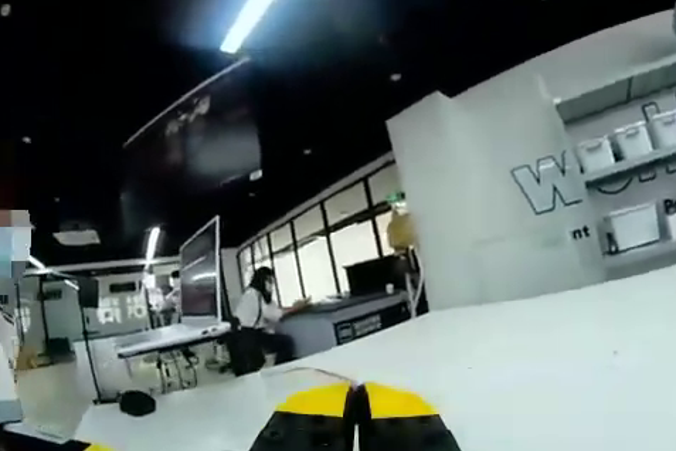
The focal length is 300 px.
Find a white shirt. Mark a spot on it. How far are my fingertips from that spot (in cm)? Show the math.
Where the fingertips would meet: pixel (374, 368), depth ≈ 12.8 cm
White shirt: pixel (257, 314), depth ≈ 261.0 cm
Ahead = object depth - fingertip depth = 261.0 - 12.8 = 248.2 cm
Right of the fingertips ≈ -85.1 cm
Down from the fingertips ≈ 56.6 cm
Straight-line distance = √(ahead² + right² + down²) = √(248.2² + (-85.1)² + 56.6²) = 268.4 cm
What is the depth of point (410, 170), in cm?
291.7
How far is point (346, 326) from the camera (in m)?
2.344
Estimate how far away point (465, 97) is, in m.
2.600
